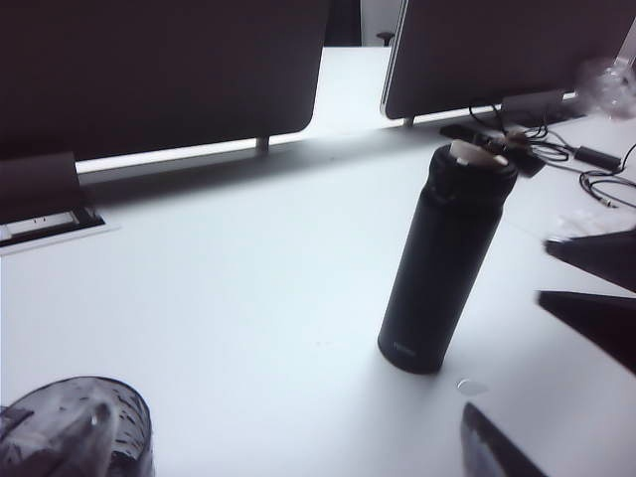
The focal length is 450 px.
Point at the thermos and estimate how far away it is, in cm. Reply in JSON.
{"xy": [442, 269], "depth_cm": 36.4}
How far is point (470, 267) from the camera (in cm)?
35.9
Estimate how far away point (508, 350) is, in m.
0.457
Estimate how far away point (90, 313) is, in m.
0.416
